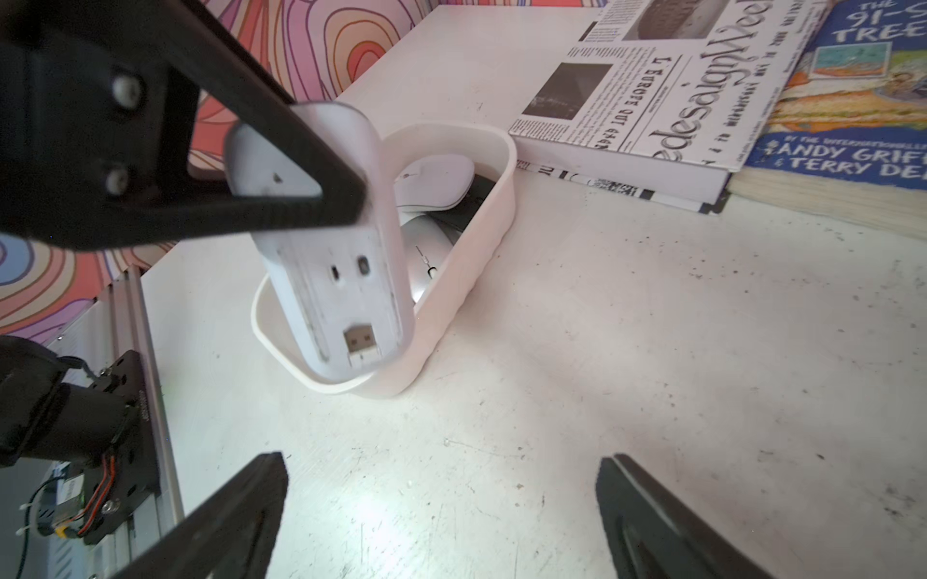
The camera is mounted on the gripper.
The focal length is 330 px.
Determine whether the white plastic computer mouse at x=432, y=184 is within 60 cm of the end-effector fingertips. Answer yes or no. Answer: yes
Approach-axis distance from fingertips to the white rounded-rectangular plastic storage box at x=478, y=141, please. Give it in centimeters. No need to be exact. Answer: 28
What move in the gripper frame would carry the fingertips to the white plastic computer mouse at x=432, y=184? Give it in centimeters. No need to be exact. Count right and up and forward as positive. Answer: [-2, 3, 26]
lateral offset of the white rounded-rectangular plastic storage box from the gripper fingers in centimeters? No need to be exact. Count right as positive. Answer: 3
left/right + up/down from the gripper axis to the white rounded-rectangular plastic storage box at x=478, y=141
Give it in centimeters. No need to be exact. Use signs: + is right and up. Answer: [3, 7]
